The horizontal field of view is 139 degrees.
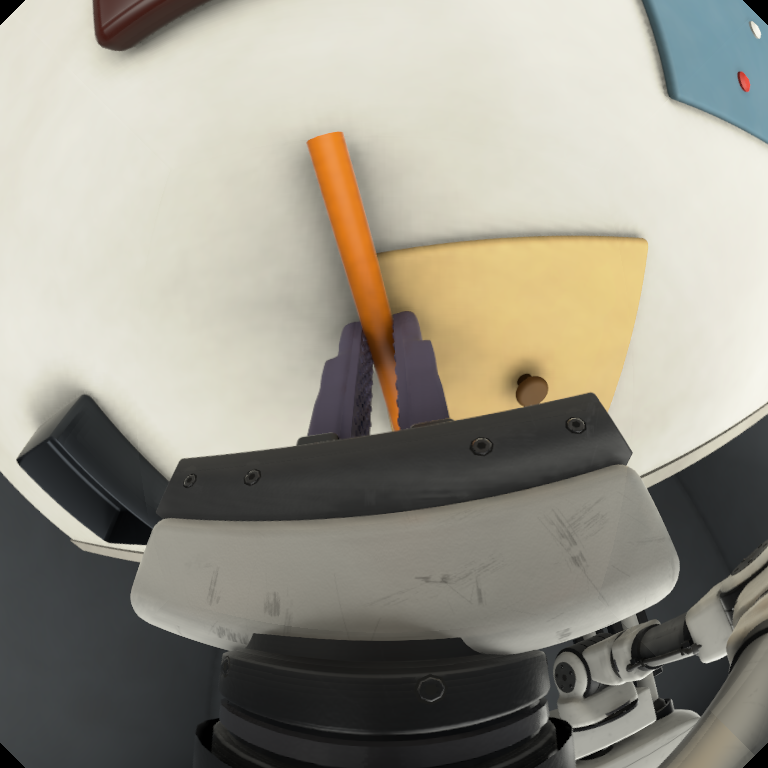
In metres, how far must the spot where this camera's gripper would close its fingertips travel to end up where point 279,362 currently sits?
0.06

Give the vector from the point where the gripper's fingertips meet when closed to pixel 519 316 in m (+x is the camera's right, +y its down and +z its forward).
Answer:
(0.069, -0.010, -0.003)

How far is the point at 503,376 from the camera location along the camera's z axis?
170mm

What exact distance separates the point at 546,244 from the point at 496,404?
97mm

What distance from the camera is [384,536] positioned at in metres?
0.05

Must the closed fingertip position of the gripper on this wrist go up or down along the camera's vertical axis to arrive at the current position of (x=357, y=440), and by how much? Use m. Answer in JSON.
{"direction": "down", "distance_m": 0.036}

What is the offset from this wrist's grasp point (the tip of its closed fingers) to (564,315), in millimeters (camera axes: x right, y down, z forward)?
(97, -13, -3)

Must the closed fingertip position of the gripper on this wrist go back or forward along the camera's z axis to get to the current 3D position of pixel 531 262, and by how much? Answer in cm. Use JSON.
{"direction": "back", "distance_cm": 2.0}

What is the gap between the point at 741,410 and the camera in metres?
0.25

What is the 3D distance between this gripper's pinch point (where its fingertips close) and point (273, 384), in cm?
7.1

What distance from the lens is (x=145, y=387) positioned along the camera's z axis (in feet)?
0.55

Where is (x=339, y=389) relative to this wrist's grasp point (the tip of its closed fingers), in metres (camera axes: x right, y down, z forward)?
(-0.014, 0.026, -0.045)

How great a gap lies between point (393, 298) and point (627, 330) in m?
0.15

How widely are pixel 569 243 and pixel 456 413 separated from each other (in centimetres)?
11.4

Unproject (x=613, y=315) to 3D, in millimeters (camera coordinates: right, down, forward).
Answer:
(134, -40, 148)

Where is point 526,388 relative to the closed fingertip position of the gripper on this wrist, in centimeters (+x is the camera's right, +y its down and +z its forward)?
(7.7, 2.6, 0.8)

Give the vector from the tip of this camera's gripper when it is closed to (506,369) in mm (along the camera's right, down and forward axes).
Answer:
(69, 16, 16)

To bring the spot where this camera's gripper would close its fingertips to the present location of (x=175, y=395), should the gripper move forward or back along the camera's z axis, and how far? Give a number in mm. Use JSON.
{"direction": "forward", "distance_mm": 22}

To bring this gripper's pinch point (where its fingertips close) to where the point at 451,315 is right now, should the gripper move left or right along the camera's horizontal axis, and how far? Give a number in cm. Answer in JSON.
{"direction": "right", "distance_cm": 3.3}

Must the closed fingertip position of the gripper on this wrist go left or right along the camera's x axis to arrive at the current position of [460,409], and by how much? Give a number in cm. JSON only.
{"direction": "right", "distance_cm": 4.6}
